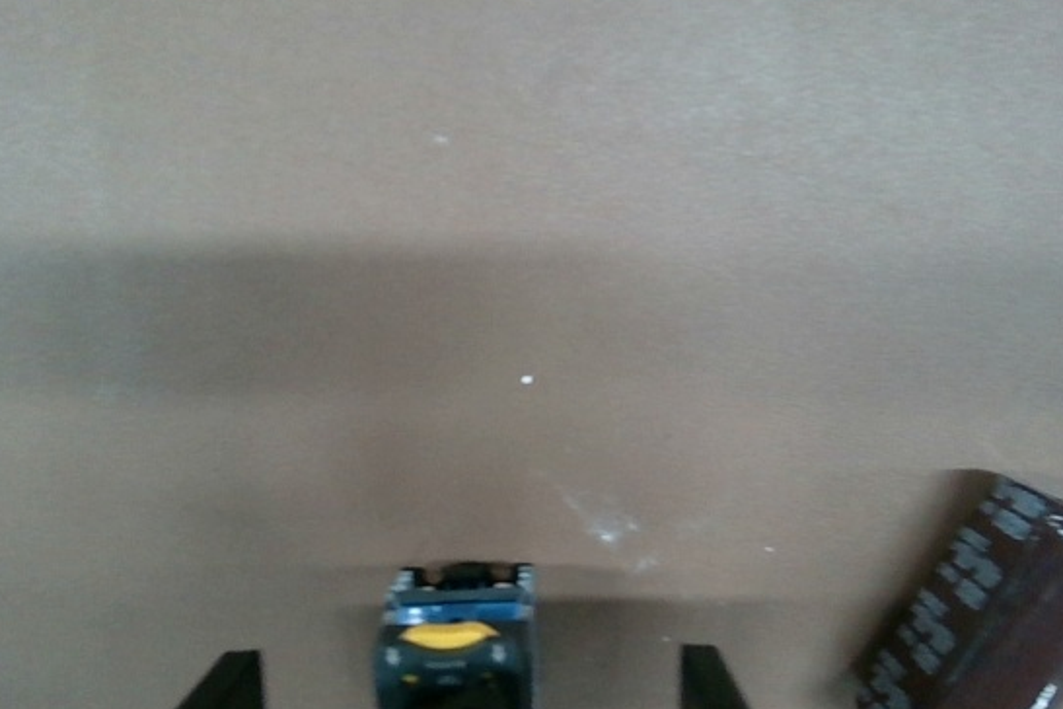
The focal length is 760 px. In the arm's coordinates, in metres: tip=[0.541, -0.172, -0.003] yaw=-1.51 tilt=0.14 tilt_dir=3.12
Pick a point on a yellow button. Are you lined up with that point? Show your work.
Yellow button: at (440, 637)
Spot straight below the gripper: (476, 651)
Offset right in the picture ≈ -0.002 m
Offset up in the picture ≈ 0.025 m
Picture right, in the arm's axes = (cos(yaw), sin(yaw)) = (cos(-1.51), sin(-1.51)) = (0.061, -0.998)
Picture up, in the arm's axes = (-sin(yaw), cos(yaw)) = (0.998, 0.061)
Move = offset right × picture right + offset up × picture up = -0.002 × (0.061, -0.998) + 0.025 × (0.998, 0.061) = (0.025, 0.004) m
New position = tip + move = (0.541, -0.172) + (0.025, 0.004) = (0.566, -0.168) m
Distance to move = √(0.025² + 0.004²) = 0.025 m
Lined up (within 0.02 m)? 0.025 ≥ 0.02, so no
